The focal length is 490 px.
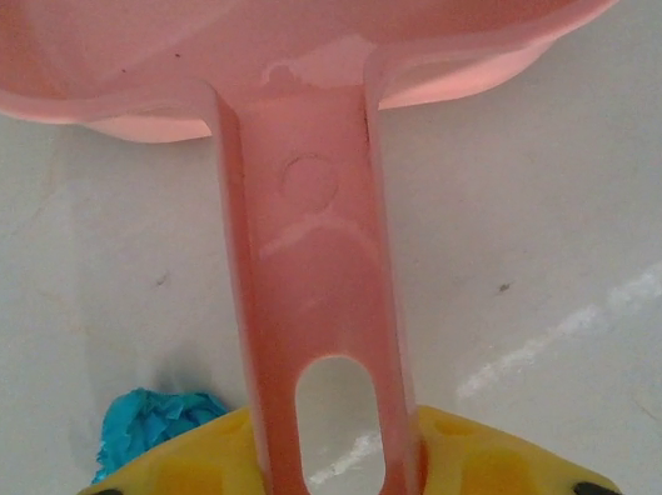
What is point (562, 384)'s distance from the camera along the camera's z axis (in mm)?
121

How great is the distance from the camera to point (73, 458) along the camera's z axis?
0.416ft

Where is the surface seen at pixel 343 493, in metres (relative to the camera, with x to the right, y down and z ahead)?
(0.003, 0.063, 0.125)

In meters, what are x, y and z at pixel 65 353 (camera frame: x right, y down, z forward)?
(-0.067, 0.027, 0.124)

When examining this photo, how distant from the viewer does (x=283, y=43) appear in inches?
4.68

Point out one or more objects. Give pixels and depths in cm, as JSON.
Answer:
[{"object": "dustpan", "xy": [314, 253], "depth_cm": 8.2}]

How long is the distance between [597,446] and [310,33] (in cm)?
12.5

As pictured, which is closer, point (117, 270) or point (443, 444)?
point (443, 444)

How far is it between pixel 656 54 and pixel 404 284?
0.080m

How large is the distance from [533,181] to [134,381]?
11.0 cm

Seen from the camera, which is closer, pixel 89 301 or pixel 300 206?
pixel 300 206

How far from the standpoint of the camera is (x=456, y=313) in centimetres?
12.0

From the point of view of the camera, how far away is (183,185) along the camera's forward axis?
120 millimetres

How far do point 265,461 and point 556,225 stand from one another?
8.7cm

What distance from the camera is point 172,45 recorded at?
12.0cm

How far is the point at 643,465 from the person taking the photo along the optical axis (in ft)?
0.399

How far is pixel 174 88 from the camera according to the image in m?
0.080

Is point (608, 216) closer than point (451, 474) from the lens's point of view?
No
